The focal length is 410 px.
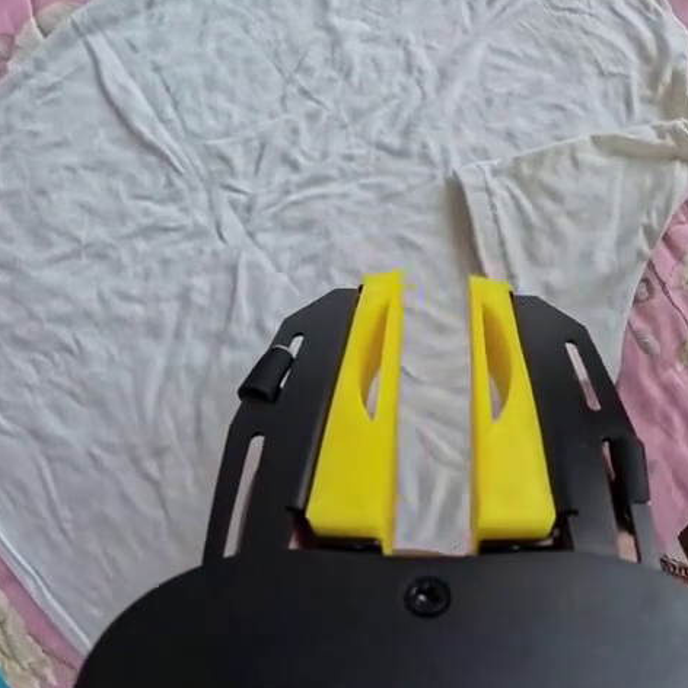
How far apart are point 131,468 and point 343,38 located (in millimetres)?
375

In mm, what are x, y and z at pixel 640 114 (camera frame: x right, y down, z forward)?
(274, -214, 275)

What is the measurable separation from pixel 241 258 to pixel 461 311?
0.540ft

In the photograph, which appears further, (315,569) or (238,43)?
(238,43)

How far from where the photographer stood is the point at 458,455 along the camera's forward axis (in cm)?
29.4

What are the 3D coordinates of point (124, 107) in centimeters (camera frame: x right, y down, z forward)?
(-18.7, -17.4, 27.4)

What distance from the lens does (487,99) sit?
285 mm

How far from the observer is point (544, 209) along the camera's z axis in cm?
28.6

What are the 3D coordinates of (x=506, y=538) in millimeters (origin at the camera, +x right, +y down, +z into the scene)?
(26, 35, 64)

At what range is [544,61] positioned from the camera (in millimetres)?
277

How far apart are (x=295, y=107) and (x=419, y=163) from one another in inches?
4.24

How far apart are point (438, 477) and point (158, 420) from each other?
0.678ft

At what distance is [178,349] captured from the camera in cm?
28.8

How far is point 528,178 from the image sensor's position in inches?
11.22

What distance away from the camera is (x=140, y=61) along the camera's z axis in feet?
0.89

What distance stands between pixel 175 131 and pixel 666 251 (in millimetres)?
435

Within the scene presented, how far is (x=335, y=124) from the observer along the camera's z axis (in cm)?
28.7

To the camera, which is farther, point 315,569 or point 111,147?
point 111,147

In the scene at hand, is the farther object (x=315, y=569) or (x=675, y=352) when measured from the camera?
(x=675, y=352)

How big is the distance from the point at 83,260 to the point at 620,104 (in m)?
0.48

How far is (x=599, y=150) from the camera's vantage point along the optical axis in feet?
0.92
